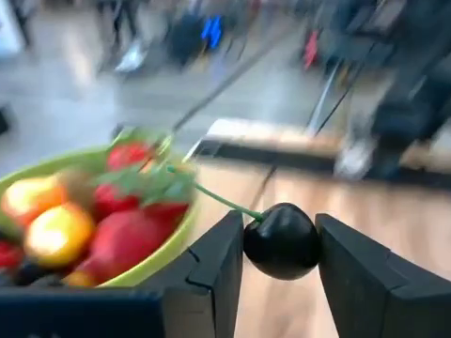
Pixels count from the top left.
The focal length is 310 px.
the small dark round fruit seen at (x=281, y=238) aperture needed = 23 millimeters
